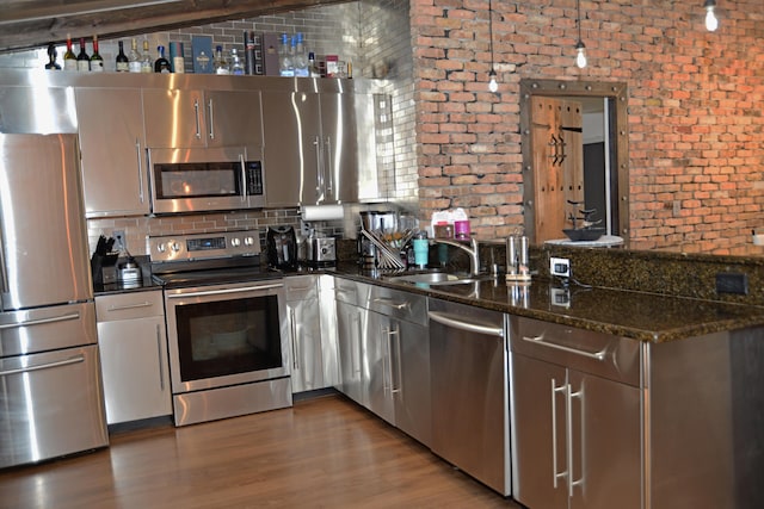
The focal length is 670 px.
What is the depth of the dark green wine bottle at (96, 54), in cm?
440.2
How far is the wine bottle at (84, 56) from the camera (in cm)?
438.7
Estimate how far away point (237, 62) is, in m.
4.887
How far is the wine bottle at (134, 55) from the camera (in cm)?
459.4
